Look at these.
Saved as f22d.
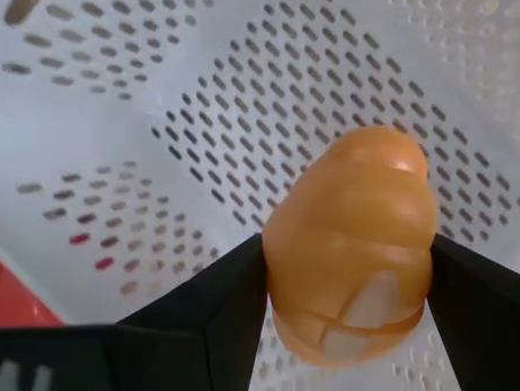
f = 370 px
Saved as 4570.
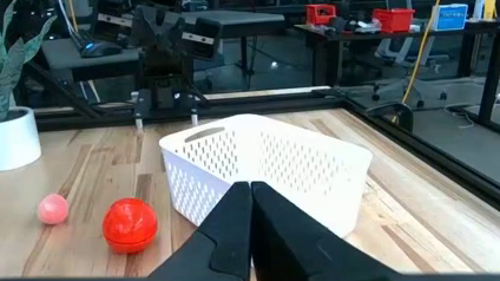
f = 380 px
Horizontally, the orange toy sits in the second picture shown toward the left.
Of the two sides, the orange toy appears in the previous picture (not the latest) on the right.
